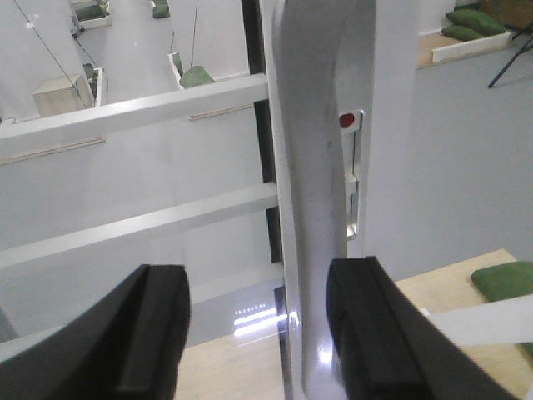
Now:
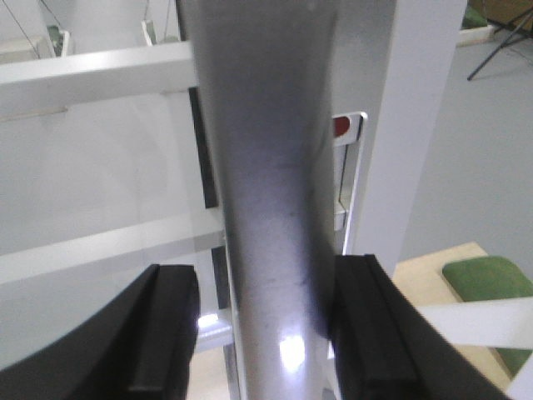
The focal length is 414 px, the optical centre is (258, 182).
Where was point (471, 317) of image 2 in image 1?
[497, 317]
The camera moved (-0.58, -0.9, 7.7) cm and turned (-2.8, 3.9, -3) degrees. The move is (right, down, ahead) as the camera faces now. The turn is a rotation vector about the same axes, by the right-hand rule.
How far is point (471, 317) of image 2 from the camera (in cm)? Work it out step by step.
Match in image 1: (497, 317)
Lens distortion: small
Without the rotation = (497, 317) rotated by (2.8, -3.9, 3) degrees = (451, 302)
Shift in x = 451 - 471 = -20 px
Pixels from centre = 451 - 258 = 193 px
Depth = (focal length * move right - pixels from centre * move ahead) / shift = (414 * (-0.58) - 193 * 7.7) / (-20) = (-240.12 - 1486.1) / (-20) = -1726.22 / (-20) = 86.3 cm
